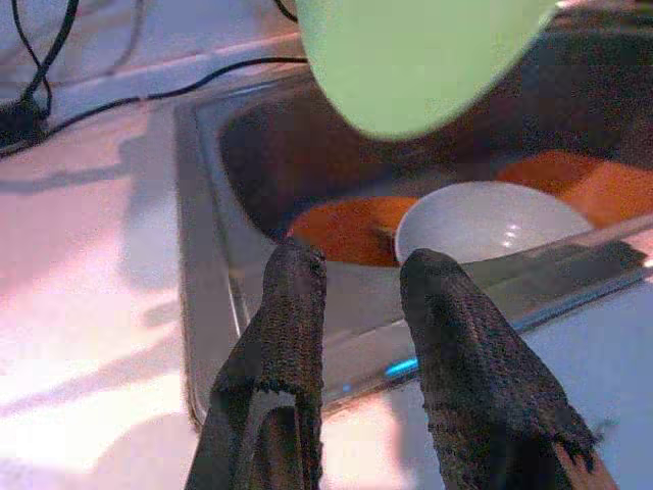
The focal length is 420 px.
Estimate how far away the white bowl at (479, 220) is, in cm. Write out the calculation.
Actual size ≈ 15.8 cm
Opposite edges: (396, 231), (573, 209)
Size in pixels = √((573 − 396)² + (231 − 209)²) = 178 px
Depth = focal length × actual size / size in pixels = 420 × 15.8 / 178 = 37.3 cm
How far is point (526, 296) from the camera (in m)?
0.15
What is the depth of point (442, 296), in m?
0.08
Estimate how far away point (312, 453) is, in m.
0.06
